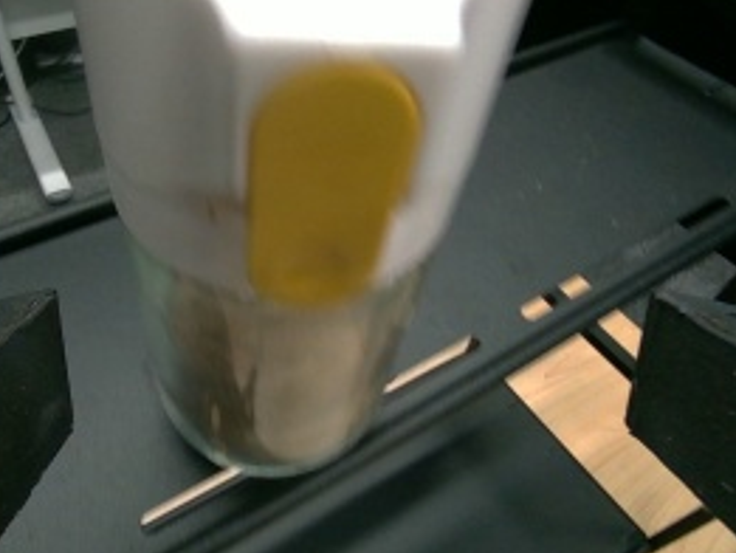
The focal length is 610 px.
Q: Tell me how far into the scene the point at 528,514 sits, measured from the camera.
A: 0.477 metres.
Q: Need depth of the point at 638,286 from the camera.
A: 0.237 metres.
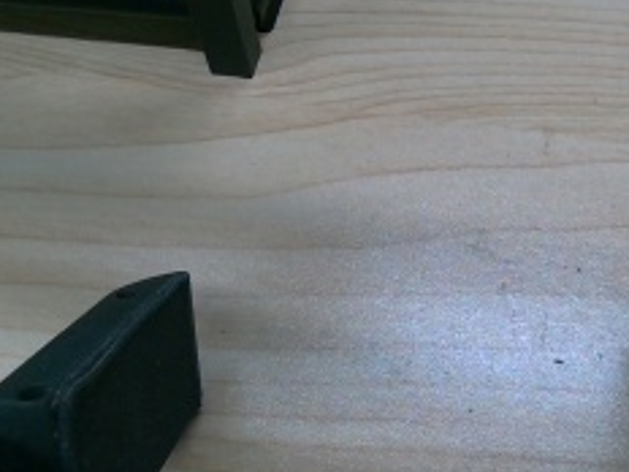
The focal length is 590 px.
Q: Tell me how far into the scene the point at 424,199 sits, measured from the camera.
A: 0.157 metres.
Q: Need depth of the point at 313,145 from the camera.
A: 0.170 metres.
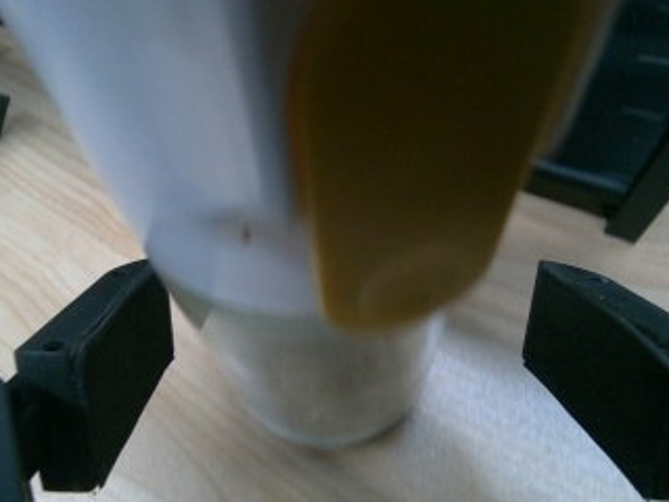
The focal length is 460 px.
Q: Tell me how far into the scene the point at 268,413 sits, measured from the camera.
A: 0.114 metres.
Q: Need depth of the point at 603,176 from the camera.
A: 0.154 metres.
